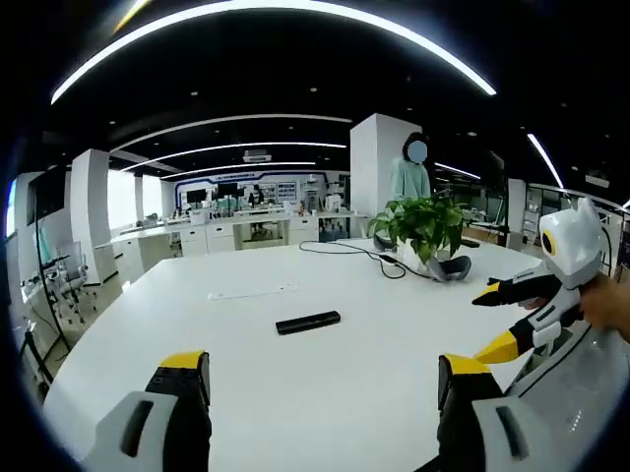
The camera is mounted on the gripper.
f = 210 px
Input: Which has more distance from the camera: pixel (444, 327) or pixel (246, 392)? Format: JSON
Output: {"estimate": "pixel (444, 327)"}
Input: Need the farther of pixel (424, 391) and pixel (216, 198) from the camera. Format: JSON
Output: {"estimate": "pixel (216, 198)"}
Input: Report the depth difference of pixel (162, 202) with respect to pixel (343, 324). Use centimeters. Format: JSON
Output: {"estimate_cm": 368.6}
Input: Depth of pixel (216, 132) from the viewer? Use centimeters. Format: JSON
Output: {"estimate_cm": 324.3}
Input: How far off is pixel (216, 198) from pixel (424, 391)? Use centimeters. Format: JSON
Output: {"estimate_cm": 539.8}
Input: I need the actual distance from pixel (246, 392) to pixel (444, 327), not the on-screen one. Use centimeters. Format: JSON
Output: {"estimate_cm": 42.9}
